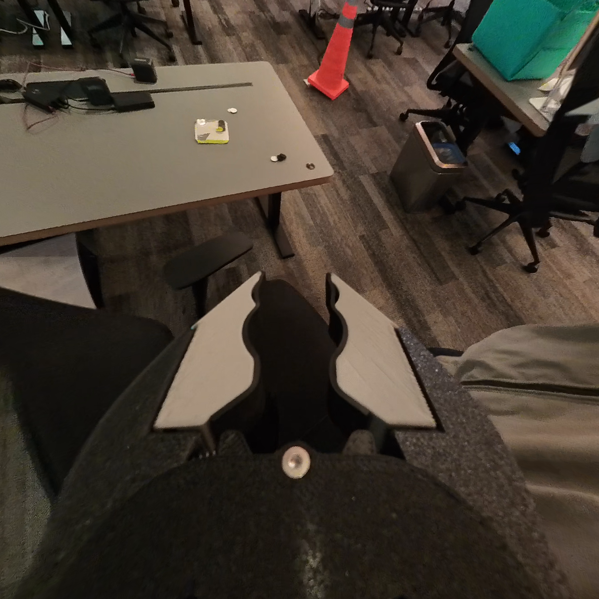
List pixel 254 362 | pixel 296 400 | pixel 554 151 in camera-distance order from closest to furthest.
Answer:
1. pixel 254 362
2. pixel 554 151
3. pixel 296 400

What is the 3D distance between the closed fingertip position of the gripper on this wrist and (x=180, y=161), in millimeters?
930

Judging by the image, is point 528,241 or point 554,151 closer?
point 554,151

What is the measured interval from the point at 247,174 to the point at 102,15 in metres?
3.101

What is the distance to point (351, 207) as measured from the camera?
1757 mm

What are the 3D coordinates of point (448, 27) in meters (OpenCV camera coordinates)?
(1.863, -3.407, 3.149)

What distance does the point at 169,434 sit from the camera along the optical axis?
6.0 centimetres

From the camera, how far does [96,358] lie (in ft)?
0.945

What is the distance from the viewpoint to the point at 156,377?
0.074 m

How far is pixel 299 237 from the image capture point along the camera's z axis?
1.596 m

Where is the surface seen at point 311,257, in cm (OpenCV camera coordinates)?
(7.2, -25.6, 154.6)

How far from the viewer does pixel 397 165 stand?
72.01 inches

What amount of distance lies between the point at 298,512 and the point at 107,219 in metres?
0.937

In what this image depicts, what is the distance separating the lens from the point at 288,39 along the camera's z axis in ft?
8.396

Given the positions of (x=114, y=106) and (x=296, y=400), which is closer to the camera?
(x=296, y=400)

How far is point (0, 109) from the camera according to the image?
0.850 meters

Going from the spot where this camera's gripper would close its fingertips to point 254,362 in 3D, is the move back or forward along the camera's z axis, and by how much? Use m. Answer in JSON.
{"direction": "back", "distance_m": 0.074}

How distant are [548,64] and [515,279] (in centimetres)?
114.6

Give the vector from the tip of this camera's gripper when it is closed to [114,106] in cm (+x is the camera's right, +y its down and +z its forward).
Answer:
(-66.2, -67.7, 74.9)

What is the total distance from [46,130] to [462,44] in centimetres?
207.6

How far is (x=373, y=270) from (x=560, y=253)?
57.39 inches

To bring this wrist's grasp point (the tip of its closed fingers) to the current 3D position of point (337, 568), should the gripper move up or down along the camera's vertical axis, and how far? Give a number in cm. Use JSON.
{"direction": "down", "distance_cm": 5.6}

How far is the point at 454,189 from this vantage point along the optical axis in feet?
6.422

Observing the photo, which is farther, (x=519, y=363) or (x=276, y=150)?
(x=276, y=150)

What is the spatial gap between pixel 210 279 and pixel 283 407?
99.3cm

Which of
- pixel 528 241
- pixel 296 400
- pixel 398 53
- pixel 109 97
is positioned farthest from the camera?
pixel 398 53

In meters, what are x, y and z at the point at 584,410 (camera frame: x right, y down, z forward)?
(0.226, 0.088, 0.199)
